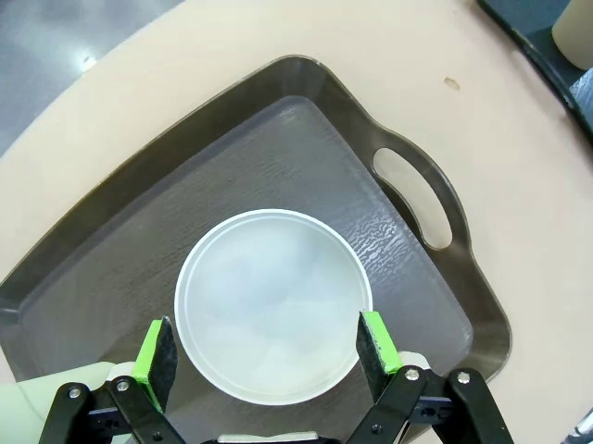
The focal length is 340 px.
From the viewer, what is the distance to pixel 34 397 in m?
0.13

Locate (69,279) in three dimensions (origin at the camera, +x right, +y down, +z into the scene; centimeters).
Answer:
(-19.5, 4.5, 25.2)

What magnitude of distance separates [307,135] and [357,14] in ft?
0.46

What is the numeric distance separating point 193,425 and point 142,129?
0.26 m

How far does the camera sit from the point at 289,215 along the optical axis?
191mm

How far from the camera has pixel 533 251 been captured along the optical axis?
231 mm

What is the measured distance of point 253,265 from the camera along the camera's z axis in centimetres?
22.6

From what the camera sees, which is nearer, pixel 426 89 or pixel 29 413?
pixel 29 413

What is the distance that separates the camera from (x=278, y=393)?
0.597 feet

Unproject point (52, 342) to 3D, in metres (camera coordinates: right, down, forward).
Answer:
(-0.223, 0.107, 0.247)

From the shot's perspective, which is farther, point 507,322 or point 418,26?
point 418,26

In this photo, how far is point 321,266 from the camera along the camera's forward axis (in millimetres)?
212

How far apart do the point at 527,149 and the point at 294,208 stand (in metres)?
0.22

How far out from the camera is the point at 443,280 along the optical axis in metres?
0.23

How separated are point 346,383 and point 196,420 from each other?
0.12 metres

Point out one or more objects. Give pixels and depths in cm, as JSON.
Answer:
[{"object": "white bowl", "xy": [273, 306], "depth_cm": 22.9}]

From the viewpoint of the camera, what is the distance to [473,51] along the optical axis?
0.26 meters

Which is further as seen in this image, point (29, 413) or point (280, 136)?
point (280, 136)
